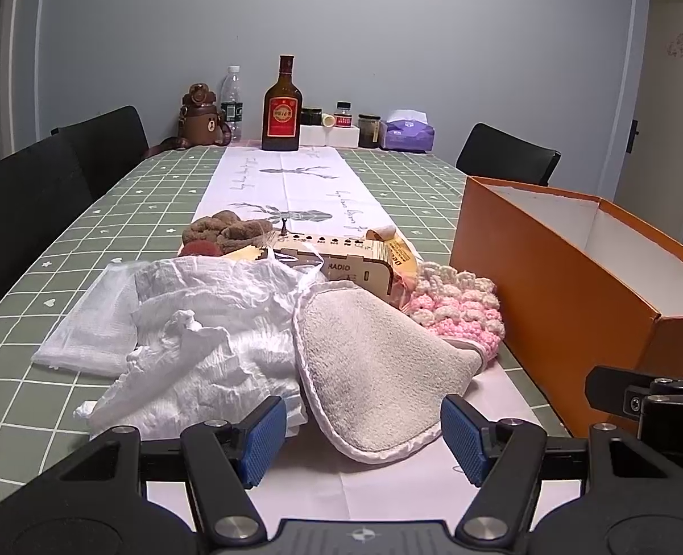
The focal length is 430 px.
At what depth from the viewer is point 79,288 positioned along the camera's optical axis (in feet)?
1.237

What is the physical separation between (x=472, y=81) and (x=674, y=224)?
1708 mm

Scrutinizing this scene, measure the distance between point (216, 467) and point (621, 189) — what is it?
3.044 meters

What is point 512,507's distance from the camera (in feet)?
0.200

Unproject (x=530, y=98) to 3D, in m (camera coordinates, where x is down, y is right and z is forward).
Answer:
(-0.611, 0.622, 1.232)

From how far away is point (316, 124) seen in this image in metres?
1.118

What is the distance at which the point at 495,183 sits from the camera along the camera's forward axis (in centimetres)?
44.7

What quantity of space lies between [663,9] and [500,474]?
10.462ft

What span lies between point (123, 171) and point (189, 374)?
75.7 cm

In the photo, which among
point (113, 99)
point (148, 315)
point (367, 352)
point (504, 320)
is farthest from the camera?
point (113, 99)

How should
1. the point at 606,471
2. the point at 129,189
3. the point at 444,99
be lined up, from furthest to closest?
the point at 444,99 → the point at 129,189 → the point at 606,471

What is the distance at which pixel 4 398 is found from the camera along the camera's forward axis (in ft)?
0.760

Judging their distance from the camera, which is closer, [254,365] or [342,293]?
[254,365]

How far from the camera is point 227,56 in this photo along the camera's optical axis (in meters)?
1.038

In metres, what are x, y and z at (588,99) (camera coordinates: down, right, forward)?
(-0.665, 0.882, 1.255)

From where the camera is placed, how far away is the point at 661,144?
1972 mm

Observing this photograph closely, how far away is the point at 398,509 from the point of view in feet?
0.670

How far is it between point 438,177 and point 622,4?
3.816ft

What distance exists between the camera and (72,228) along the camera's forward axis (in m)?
0.517

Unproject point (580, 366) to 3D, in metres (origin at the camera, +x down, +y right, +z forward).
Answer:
(0.060, 0.166, 0.259)

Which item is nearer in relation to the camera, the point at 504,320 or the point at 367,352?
the point at 367,352

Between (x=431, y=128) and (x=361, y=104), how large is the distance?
0.214 m

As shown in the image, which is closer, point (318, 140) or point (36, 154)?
point (36, 154)
